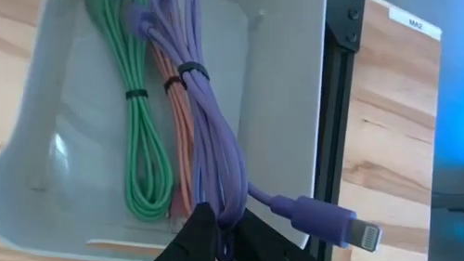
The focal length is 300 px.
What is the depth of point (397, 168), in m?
0.270
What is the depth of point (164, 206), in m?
0.186
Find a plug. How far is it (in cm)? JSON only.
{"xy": [325, 220], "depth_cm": 9.5}
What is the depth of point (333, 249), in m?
0.236
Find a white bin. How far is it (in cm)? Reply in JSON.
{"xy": [50, 193], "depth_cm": 18.1}
